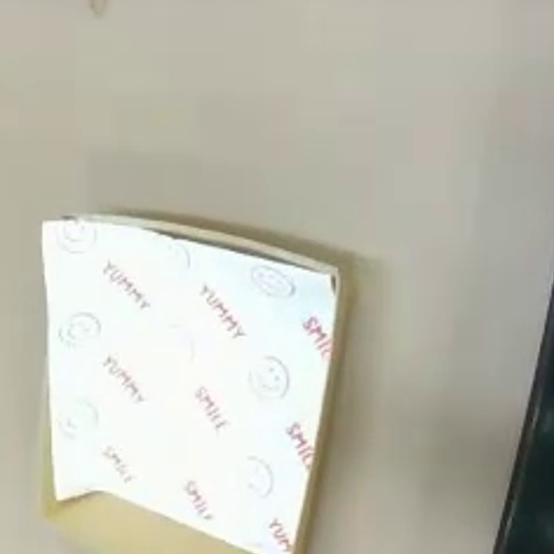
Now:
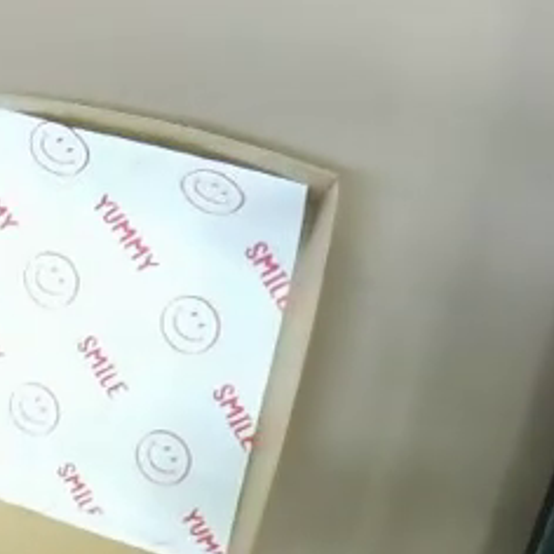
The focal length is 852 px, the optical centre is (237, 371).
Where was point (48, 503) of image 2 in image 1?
[177, 511]
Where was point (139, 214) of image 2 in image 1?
[228, 298]
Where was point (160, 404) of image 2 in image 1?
[251, 437]
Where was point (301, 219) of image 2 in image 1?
[335, 300]
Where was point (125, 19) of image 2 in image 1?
[219, 156]
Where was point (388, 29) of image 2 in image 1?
[396, 153]
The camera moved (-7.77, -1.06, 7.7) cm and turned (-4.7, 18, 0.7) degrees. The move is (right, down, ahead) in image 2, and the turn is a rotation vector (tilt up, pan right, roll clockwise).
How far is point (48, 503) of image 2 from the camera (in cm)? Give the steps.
Match in image 1: (177, 511)
Lens distortion: small
Corrected for the turn = (177, 511) rotated by (4.7, -18, -0.7) degrees = (-104, 450)
Shift in x = -104 - 48 = -152 px
Pixels from centre = -104 - 237 = -341 px
Depth = (focal length · move right - pixels from centre · move ahead) / shift = (852 · (-7.77) - (-341) · 7.7) / (-152) = (-6620.04 - (-2625.7)) / (-152) = -3994.34 / (-152) = 26.3 cm
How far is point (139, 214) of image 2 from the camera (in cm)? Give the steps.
Match in image 1: (228, 298)
Lens distortion: small
Corrected for the turn = (228, 298) rotated by (4.7, -18, -0.7) degrees = (-53, 222)
Shift in x = -53 - 139 = -192 px
Pixels from centre = -53 - 237 = -290 px
Depth = (focal length · move right - pixels from centre · move ahead) / shift = (852 · (-7.77) - (-290) · 7.7) / (-192) = (-6620.04 - (-2233)) / (-192) = -4387.04 / (-192) = 22.8 cm
